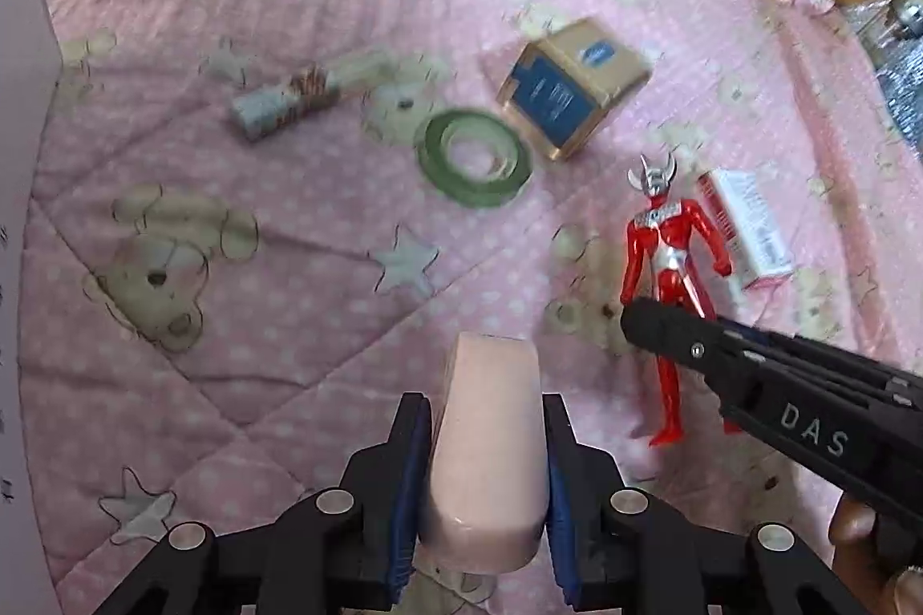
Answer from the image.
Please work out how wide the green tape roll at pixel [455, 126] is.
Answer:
0.051 m.
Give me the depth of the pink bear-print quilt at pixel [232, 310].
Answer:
0.148 m.
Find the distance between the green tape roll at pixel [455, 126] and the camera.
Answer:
0.215 m.
